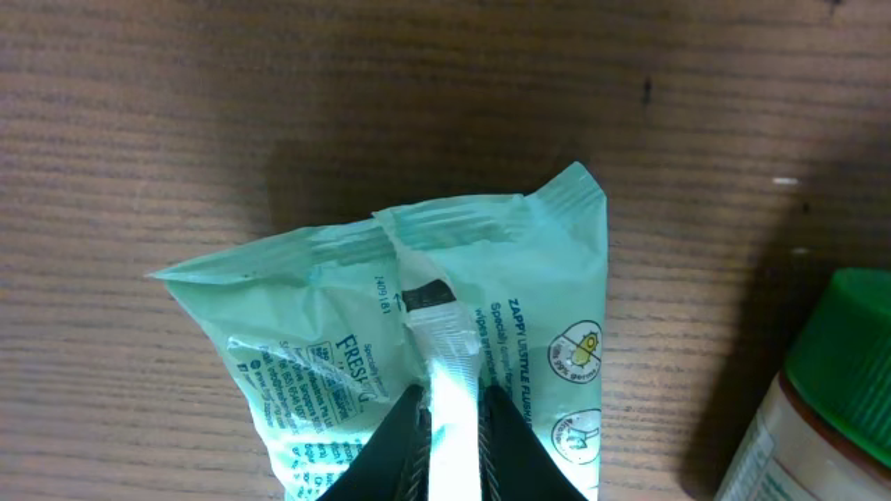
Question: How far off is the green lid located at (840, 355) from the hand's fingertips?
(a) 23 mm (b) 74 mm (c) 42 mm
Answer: (b) 74 mm

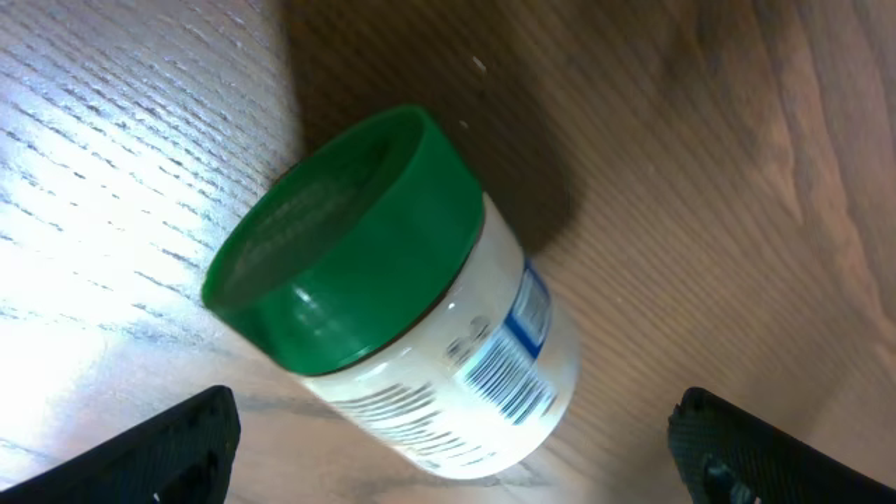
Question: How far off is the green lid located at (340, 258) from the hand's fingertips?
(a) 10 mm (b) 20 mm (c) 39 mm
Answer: (c) 39 mm

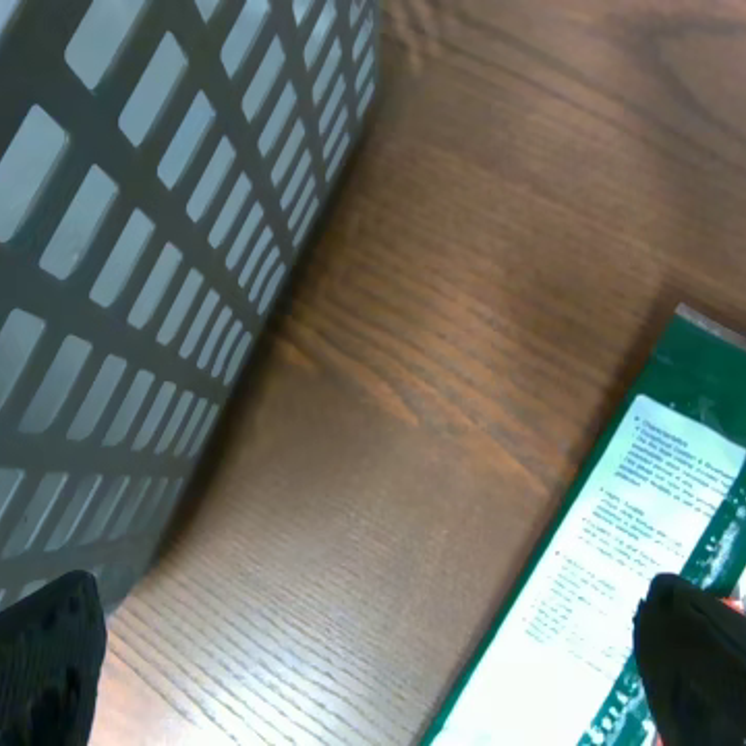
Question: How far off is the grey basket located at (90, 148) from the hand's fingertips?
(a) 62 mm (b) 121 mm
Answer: (b) 121 mm

